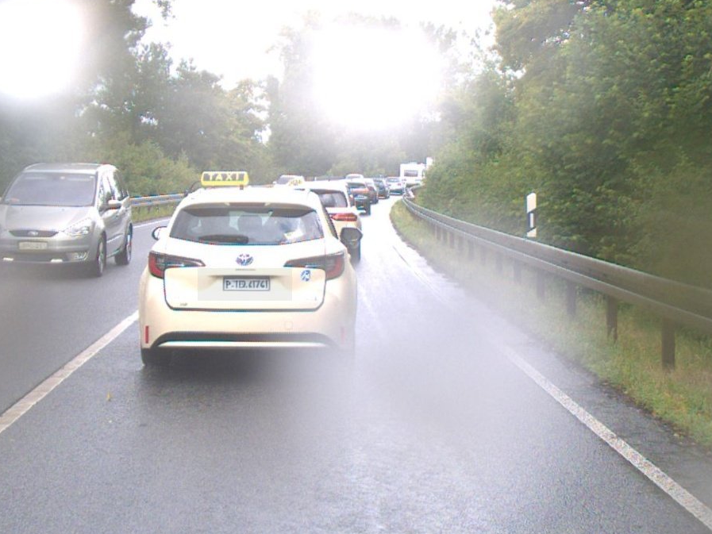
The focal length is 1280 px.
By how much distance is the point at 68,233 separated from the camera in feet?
65.4

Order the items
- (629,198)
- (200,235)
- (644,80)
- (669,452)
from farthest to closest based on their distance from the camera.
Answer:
(644,80), (629,198), (200,235), (669,452)

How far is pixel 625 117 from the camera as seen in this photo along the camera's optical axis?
1835 cm

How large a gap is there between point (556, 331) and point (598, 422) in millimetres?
4258

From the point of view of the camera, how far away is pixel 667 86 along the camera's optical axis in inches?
745

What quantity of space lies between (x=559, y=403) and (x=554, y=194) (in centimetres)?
1061

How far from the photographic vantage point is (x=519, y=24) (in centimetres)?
2862

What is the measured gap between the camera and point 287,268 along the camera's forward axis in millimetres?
9496

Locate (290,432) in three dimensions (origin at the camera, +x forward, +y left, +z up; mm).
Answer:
(7873, 402, -958)

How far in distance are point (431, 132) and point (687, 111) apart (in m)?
60.0

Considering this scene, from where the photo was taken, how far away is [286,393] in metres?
9.56

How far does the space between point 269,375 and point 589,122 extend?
10.7 m

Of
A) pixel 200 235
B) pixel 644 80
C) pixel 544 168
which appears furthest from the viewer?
pixel 544 168

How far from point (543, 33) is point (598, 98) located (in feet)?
37.1

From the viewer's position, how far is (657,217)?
1511 cm

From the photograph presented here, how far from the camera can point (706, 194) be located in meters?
17.9

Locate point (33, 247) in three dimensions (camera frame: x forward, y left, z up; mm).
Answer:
(19808, 5014, 294)

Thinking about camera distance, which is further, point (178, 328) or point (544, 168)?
point (544, 168)

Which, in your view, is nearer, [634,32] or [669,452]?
[669,452]

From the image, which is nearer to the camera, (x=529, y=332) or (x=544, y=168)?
(x=529, y=332)

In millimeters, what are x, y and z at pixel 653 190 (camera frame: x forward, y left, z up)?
(15281, -3525, 862)

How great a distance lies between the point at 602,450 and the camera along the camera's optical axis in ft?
25.0

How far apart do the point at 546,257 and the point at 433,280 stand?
170 inches
